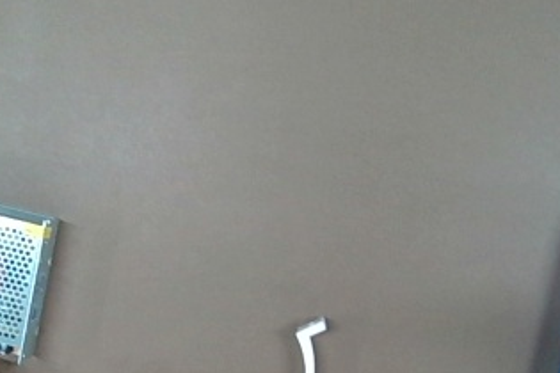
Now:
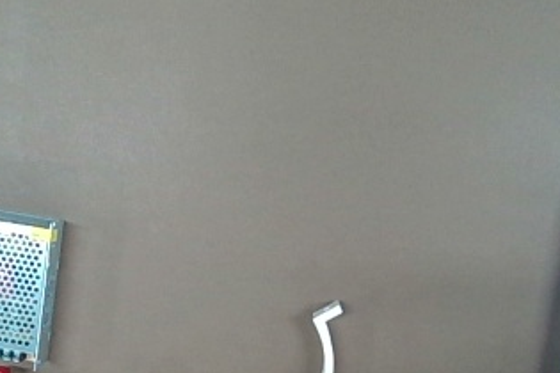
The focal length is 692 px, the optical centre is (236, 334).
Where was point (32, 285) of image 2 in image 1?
[22, 279]
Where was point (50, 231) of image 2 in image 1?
[43, 228]
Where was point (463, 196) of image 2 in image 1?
[455, 221]
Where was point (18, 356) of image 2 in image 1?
[5, 348]
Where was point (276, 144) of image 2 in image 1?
[272, 158]
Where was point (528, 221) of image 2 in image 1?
[520, 251]
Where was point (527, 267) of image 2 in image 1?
[515, 297]
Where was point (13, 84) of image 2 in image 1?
[19, 82]
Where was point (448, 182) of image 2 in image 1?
[441, 206]
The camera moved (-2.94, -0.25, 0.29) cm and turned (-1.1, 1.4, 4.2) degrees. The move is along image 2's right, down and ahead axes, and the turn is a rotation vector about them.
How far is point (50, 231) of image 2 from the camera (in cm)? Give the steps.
Same point in image 1: (43, 228)
Lens distortion: small
With the camera's turn undone = (43, 228) rotated by (1.1, -1.4, -4.2) degrees = (16, 229)
Disparity in x = 16 - 50 = -34 px
Pixels from centre = 16 - 236 = -220 px
Depth = (focal length * move right - pixels from centre * move ahead) / disparity = (692 * (-2.94) - (-220) * 0.29) / (-34) = (-2034.48 - (-63.8)) / (-34) = -1970.68 / (-34) = 58.0 cm
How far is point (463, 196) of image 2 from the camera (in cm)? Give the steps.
Same point in image 1: (455, 221)
Lens distortion: small
With the camera's turn undone = (455, 221) rotated by (1.1, -1.4, -4.2) degrees = (428, 193)
Disparity in x = 428 - 463 = -35 px
Pixels from centre = 428 - 236 = 192 px
Depth = (focal length * move right - pixels from centre * move ahead) / disparity = (692 * (-2.94) - 192 * 0.29) / (-35) = (-2034.48 - 55.68) / (-35) = -2090.16 / (-35) = 59.7 cm
